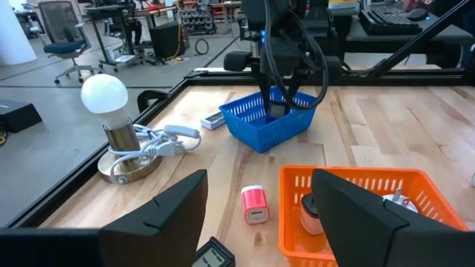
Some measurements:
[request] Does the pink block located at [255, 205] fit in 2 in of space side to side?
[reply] Yes.
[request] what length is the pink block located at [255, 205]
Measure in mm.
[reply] 44
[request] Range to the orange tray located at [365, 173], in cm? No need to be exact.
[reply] 26
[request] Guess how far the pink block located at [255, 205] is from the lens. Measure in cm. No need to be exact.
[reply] 27
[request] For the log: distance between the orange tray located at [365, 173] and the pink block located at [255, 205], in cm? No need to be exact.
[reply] 12
